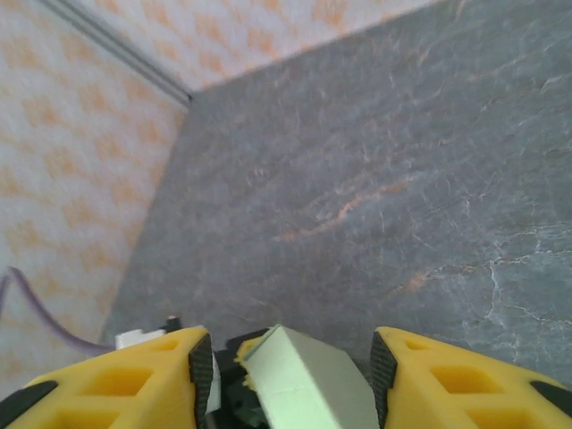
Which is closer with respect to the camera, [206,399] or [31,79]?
[206,399]

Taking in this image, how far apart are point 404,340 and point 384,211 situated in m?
0.285

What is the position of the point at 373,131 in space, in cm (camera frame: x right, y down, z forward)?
(9.7, -9.2, 40.4)

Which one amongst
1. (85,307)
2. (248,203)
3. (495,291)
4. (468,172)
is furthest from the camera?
(85,307)

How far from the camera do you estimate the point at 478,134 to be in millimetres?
324

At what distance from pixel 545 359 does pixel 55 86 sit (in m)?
0.788

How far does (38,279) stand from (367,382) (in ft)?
1.986

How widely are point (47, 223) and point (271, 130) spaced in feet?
1.456

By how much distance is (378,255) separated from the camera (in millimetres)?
341

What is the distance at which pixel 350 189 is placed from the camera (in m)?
0.393

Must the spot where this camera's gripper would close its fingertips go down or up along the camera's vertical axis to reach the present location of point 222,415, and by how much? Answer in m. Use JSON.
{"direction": "down", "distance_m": 0.105}

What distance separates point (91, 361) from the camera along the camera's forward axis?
0.071m

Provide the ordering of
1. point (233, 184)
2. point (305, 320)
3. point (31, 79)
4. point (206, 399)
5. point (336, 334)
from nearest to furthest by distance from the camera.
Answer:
1. point (206, 399)
2. point (336, 334)
3. point (305, 320)
4. point (233, 184)
5. point (31, 79)

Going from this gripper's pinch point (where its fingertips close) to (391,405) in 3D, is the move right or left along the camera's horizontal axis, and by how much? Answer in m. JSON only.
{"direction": "right", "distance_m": 0.023}

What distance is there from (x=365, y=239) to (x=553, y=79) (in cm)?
21.7

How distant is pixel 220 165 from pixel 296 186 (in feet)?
0.611

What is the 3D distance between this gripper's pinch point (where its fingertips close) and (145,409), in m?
0.044

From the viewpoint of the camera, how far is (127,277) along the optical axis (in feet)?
2.085

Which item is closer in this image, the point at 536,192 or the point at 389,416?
the point at 389,416

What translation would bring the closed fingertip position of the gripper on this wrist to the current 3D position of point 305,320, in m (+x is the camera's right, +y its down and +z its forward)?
(0.016, 0.079, 0.272)

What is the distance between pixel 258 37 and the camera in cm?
57.7

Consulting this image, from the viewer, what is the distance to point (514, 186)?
28.8 centimetres

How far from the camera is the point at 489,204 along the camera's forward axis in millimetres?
295

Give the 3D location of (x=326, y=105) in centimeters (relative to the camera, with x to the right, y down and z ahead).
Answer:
(5.0, -14.3, 47.3)

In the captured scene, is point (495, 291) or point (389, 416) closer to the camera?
point (389, 416)

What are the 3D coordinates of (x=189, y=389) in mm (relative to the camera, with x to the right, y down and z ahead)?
(-22, 39, 76)

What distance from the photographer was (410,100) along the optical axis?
38.8 cm
